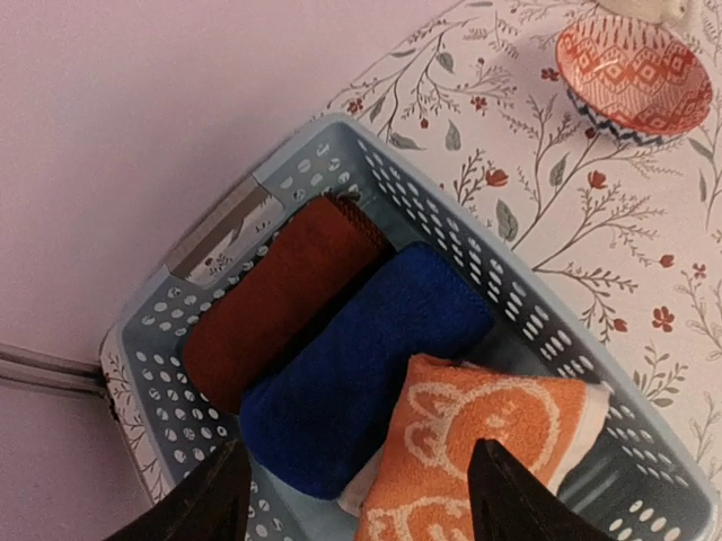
Input: Point the gripper at the blue basket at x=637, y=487: going by the camera picture, up or down?
Output: Down.
Input: Left of the end effector or right of it, where's the blue basket?
Output: Right.
Input: The orange towel at x=547, y=419 sideways from the fingers: how far? Measure in cm.
Output: Right 7.4 cm.
